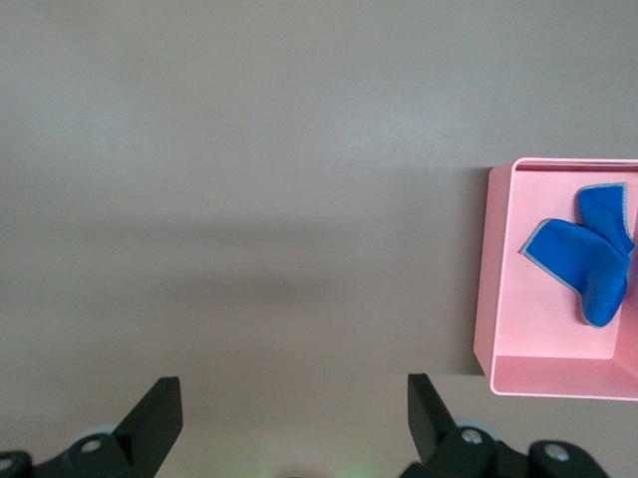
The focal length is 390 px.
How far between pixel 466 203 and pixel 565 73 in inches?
8.96

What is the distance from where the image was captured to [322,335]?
2.088 ft

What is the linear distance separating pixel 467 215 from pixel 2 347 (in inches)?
32.41

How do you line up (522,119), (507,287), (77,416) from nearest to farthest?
(522,119), (507,287), (77,416)

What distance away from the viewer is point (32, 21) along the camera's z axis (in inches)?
22.71

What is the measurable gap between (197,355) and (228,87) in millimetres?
439

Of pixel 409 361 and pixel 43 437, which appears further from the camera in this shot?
pixel 43 437

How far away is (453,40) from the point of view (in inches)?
21.51

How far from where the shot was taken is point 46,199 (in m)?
0.62

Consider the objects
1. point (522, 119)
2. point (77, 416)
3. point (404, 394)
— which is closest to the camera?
point (522, 119)

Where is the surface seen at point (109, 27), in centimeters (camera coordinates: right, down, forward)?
(-31.8, -31.9, 57.1)

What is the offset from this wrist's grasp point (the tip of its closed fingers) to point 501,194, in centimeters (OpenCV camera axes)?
(25.3, -12.1, 35.1)

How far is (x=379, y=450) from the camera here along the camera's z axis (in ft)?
2.19

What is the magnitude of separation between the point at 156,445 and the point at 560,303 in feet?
2.12

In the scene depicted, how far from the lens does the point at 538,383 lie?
1.807 feet

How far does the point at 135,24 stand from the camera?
56.8cm

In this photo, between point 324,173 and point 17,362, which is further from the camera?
point 17,362

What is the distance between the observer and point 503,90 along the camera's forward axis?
1.819 ft

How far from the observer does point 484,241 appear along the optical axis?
58.4 cm

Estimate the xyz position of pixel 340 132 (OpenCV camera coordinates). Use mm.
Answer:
(28, -161, 578)

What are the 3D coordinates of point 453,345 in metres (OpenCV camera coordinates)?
(0.214, 0.170, 0.626)

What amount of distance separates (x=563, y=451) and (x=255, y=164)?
0.55 meters

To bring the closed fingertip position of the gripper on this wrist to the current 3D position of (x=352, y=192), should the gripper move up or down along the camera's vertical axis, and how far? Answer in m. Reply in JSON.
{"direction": "up", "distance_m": 0.133}

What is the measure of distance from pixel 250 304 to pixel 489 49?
0.53m

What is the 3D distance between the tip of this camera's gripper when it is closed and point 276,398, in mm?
546

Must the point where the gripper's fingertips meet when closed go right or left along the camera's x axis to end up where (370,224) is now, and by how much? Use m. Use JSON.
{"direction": "right", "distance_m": 0.087}

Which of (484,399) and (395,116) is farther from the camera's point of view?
(484,399)
